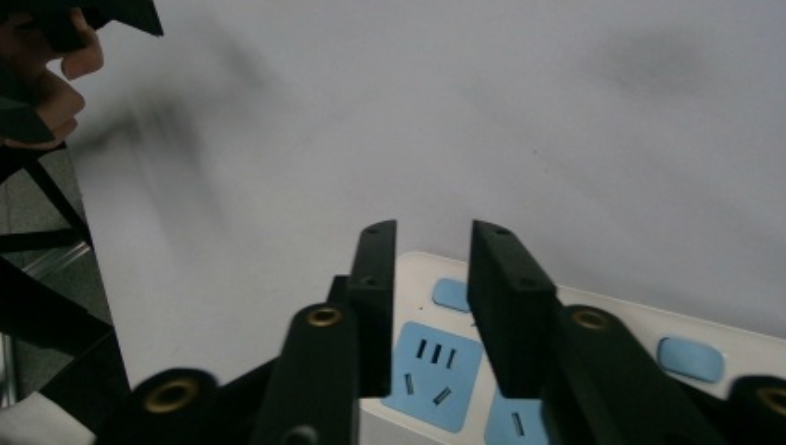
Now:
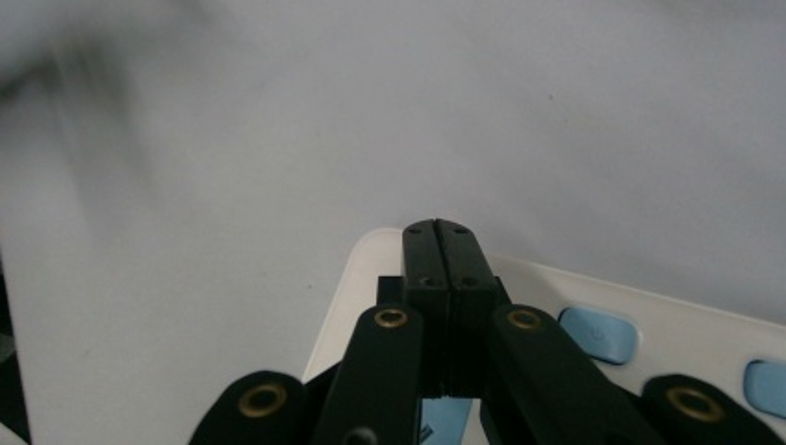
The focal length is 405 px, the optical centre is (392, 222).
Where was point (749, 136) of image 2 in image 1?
[678, 182]
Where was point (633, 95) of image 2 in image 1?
[595, 150]
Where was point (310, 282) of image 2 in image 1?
hidden
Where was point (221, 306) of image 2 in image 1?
[282, 312]
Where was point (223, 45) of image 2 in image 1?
[275, 106]
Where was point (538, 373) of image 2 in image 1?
on the gripper
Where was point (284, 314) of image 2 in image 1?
hidden
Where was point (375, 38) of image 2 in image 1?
[398, 103]
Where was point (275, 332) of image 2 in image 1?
hidden
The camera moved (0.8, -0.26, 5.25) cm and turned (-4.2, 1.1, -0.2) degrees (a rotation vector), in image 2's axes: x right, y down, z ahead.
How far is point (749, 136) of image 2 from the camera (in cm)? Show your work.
In image 1: (678, 182)
Lens distortion: small
With the camera's turn undone = (678, 182) rotated by (4.2, -1.1, 0.2) degrees = (669, 153)
Shift in x = 669 - 749 = -80 px
Pixels from centre = 669 - 392 = 277 px
Depth = (focal length × move right - pixels from centre × move ahead) / shift = (405 × 0.8 - 277 × 5.25) / (-80) = (324 - 1454.25) / (-80) = -1130.25 / (-80) = 14.1 cm
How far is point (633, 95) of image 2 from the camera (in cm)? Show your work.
In image 1: (595, 150)
Lens distortion: small
With the camera's turn undone = (595, 150) rotated by (4.2, -1.1, 0.2) degrees = (589, 120)
Shift in x = 589 - 633 = -44 px
Pixels from centre = 589 - 392 = 197 px
Depth = (focal length × move right - pixels from centre × move ahead) / shift = (405 × 0.8 - 197 × 5.25) / (-44) = (324 - 1034.25) / (-44) = -710.25 / (-44) = 16.1 cm
